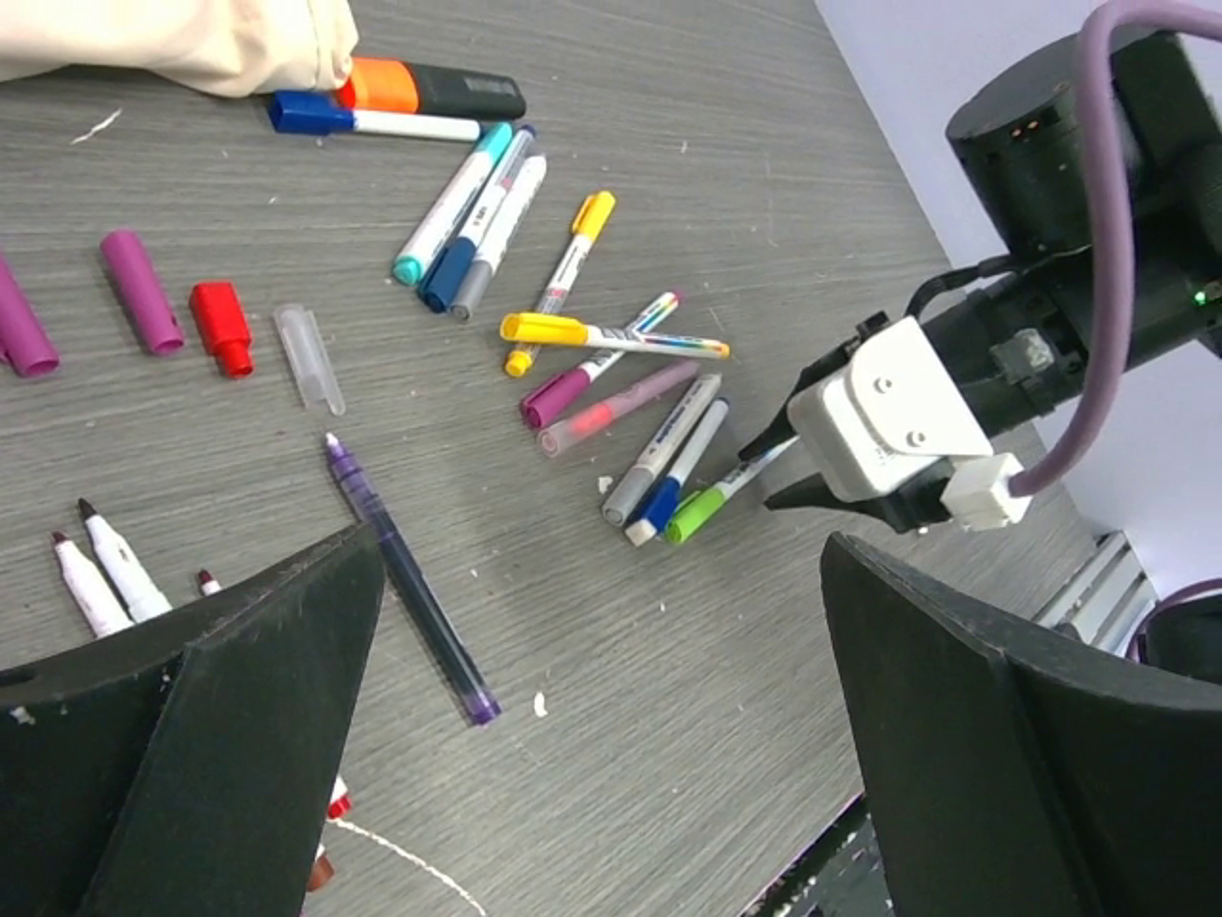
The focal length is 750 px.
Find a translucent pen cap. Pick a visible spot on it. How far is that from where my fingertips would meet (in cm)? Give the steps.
Where the fingertips would meet: at (600, 547), depth ≈ 14.9 cm
Translucent pen cap: at (294, 319), depth ≈ 28.0 cm
Ahead = object depth − fingertip depth = 28.0 − 14.9 = 13.1 cm
Right of the fingertips ≈ -11.7 cm
Down from the fingertips ≈ -7.0 cm
Straight-line distance = √(ahead² + right² + down²) = √(13.1² + (-11.7)² + (-7.0)²) = 18.9 cm
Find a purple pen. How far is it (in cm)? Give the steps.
Position in the image: (405, 574)
Opposite edges: (325, 435), (489, 720)
Apparent span = √((489 − 325)² + (720 − 435)²) = 329 px
Physical span ≈ 12.0 cm
Depth = focal length × physical span ÷ apparent span = 750 × 12.0 ÷ 329 = 27.4 cm
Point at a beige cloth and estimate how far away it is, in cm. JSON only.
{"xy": [214, 46], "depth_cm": 28.2}
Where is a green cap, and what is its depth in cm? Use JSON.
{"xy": [697, 507], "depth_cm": 36.6}
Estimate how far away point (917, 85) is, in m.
0.734
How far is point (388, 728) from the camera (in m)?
0.254
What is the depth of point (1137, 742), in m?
0.061
